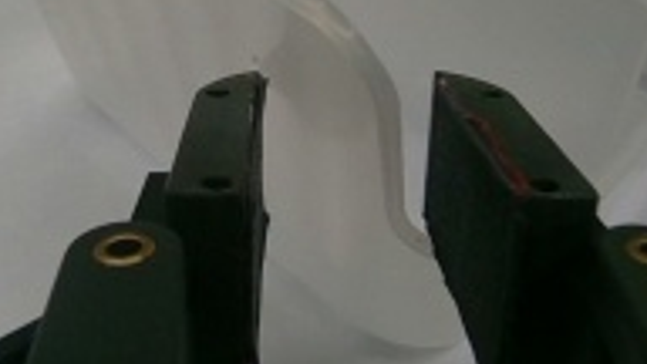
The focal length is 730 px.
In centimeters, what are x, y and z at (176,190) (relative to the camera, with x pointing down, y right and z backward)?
(0.1, -1.5, -7.5)

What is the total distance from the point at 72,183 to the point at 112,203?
0.042ft

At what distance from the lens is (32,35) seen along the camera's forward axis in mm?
213

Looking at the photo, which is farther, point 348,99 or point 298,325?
point 298,325

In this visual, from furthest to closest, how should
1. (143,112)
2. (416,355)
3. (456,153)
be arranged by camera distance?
(143,112), (416,355), (456,153)

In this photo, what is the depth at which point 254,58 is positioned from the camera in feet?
0.362

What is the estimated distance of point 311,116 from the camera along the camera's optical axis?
10.6 centimetres

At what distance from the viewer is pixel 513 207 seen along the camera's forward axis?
75 mm

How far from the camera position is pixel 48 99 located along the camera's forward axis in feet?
0.649

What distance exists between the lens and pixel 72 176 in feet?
0.598

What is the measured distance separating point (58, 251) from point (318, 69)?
0.100 meters

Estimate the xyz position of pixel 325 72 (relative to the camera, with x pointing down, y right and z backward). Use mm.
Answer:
(-14, 0, -95)

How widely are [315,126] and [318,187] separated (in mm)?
16

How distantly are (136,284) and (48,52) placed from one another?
0.164 meters

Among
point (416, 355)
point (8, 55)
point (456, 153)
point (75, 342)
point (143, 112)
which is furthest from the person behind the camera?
point (8, 55)

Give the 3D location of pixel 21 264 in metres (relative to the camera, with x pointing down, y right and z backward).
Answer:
(0.019, -0.069, -0.167)

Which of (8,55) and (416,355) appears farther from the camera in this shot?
(8,55)

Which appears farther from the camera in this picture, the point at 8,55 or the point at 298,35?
the point at 8,55

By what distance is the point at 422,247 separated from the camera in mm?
111

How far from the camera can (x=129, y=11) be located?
152 millimetres

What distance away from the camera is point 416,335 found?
154 mm

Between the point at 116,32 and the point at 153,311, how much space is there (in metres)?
0.116
